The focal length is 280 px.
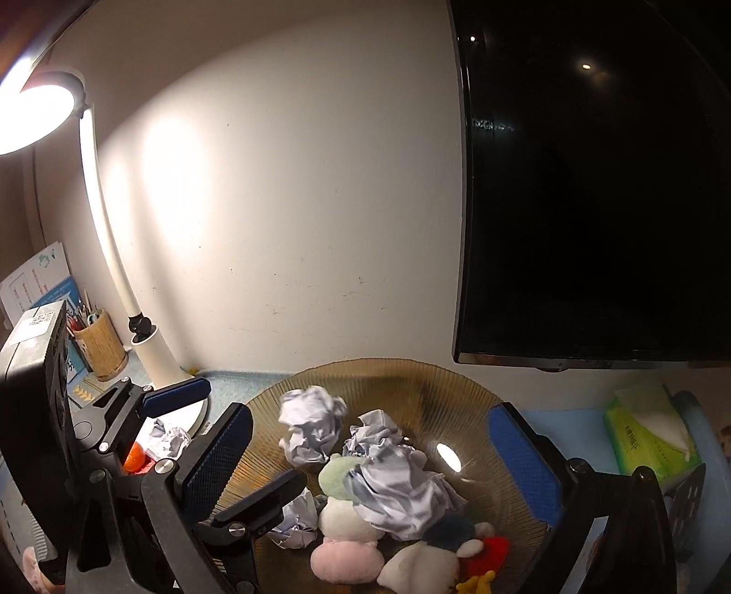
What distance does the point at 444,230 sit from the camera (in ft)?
0.675

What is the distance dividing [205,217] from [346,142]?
6.51 inches

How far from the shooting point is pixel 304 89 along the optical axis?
0.162 m

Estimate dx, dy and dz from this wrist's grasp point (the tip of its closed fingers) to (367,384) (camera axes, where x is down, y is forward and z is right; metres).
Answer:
(0.028, 0.156, -0.003)

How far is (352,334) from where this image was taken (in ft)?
0.917

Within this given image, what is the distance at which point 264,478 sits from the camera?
0.721 feet

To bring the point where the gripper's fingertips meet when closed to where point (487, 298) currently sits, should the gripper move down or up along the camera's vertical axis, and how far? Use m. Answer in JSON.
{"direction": "up", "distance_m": 0.047}

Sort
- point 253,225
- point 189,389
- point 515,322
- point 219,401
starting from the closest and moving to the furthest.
point 515,322
point 189,389
point 253,225
point 219,401

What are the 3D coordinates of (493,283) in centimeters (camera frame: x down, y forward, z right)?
(-1.7, 11.1, 5.4)

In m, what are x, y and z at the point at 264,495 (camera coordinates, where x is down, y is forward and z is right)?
(0.077, 0.101, -0.046)

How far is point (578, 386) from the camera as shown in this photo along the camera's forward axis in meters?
0.248

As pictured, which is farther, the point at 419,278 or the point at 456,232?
the point at 419,278

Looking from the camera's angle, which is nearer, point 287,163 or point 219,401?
point 287,163

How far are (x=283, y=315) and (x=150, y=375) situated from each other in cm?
21.9

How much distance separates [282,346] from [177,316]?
6.83 inches

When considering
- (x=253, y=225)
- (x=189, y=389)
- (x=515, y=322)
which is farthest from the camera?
(x=253, y=225)

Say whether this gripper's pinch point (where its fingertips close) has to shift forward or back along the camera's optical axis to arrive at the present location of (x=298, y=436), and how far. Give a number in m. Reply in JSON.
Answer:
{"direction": "forward", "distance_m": 0.090}

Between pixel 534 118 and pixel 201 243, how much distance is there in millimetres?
309

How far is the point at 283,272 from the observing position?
25.8cm

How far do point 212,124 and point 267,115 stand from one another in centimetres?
6.4

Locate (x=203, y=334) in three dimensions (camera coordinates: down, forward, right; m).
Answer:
(0.017, 0.334, -0.224)

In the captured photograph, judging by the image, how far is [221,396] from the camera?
0.341 meters

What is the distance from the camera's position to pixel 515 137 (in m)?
0.077

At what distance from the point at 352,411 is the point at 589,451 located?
0.905ft

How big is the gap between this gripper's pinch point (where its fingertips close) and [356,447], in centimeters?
11.3

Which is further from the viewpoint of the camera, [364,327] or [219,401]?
[219,401]

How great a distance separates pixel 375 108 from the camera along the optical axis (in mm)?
164
